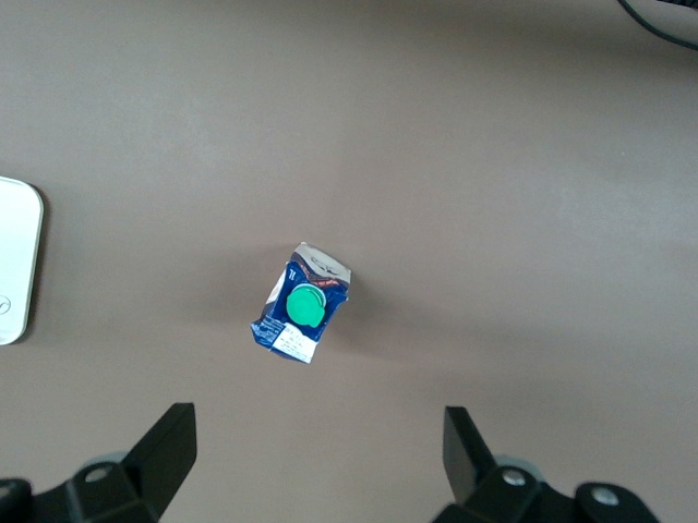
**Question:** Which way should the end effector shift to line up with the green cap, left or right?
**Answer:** left

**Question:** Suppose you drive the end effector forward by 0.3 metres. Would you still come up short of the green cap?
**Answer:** nope

